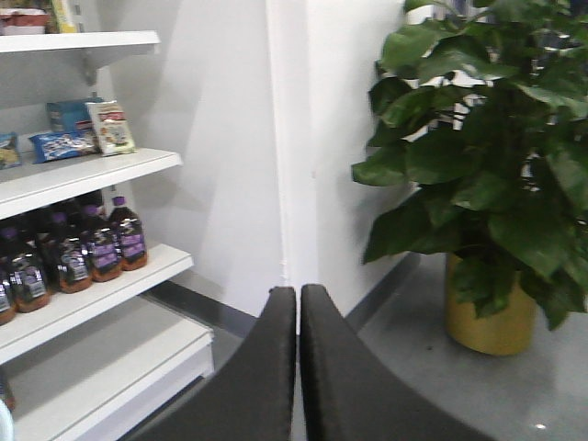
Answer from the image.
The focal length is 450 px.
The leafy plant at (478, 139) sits 4 ft from the camera.
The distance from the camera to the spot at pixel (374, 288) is 6 ft.
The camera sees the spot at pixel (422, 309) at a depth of 6 ft.
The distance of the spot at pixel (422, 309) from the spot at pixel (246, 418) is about 6 ft.
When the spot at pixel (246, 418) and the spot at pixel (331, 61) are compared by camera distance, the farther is the spot at pixel (331, 61).
